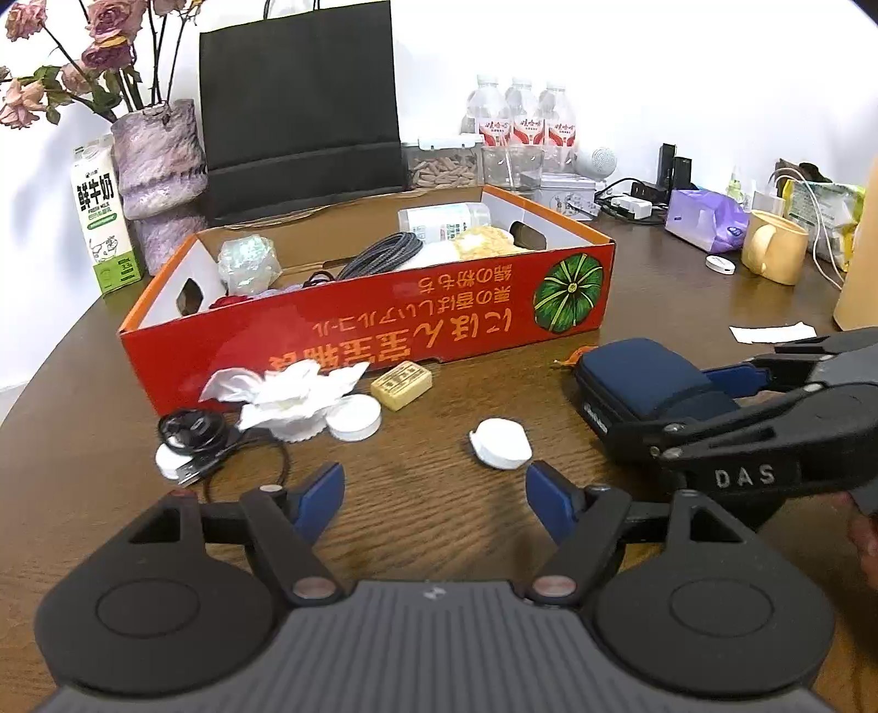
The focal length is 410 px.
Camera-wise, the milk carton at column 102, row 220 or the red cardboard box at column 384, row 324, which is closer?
the red cardboard box
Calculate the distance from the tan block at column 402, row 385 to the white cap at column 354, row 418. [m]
~0.036 m
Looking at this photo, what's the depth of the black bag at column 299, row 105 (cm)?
~41.9 cm
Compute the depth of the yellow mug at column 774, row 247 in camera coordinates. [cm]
~37.2 cm
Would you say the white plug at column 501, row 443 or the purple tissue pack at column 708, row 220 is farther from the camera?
the purple tissue pack
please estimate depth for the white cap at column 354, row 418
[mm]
~218 mm
